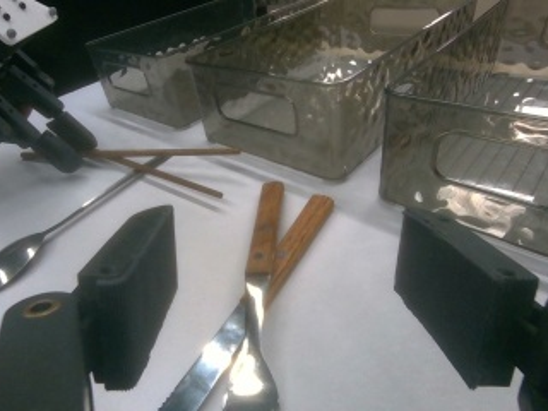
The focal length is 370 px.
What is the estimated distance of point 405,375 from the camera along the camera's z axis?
0.165 m

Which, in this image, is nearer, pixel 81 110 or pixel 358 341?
pixel 358 341

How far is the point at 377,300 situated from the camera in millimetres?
197

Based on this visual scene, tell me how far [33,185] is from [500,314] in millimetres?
366

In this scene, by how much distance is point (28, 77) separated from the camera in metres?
0.306

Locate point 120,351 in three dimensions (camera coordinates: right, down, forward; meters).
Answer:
(-0.029, 0.028, 0.068)

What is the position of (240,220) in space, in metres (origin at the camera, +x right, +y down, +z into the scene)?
(-0.024, 0.010, 0.259)

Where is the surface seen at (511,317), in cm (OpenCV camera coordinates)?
(4.2, 2.0, 6.9)

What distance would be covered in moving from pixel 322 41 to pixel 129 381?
1.610 feet

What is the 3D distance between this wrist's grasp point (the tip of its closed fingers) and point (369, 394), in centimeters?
9.5

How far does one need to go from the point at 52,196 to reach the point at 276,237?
0.696ft

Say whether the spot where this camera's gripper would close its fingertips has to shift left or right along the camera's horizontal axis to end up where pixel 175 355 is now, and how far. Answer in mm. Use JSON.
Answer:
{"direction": "left", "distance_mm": 51}

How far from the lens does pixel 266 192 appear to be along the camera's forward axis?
259 mm

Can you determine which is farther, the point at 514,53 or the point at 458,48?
the point at 514,53

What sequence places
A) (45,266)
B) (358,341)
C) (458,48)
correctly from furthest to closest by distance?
(458,48)
(45,266)
(358,341)

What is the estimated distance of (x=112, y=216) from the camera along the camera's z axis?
27.7 cm

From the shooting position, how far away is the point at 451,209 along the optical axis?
227 millimetres

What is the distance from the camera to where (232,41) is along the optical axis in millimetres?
352

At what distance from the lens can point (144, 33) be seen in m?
0.456

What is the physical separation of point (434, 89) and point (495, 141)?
0.098m

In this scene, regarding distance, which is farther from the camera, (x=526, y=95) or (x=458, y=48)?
(x=526, y=95)

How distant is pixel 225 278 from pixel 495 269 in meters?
0.167

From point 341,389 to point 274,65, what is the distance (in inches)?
13.88

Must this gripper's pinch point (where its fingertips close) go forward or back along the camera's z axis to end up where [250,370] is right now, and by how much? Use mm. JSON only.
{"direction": "forward", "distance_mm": 58}

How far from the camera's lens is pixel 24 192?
31.5 centimetres

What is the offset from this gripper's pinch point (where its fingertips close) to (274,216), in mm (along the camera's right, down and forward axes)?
(-2, 0, 121)

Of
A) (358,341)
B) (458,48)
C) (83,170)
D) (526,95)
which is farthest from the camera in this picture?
(526,95)
